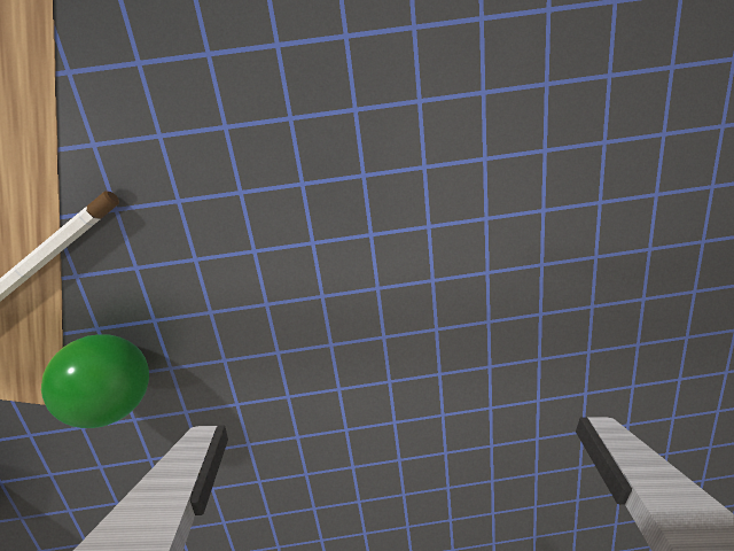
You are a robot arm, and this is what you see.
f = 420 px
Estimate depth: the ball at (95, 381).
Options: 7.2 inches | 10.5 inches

7.2 inches

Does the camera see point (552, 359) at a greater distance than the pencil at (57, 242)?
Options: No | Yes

Yes

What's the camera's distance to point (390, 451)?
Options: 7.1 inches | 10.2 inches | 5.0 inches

10.2 inches

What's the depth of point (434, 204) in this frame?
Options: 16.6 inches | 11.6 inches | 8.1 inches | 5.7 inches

8.1 inches

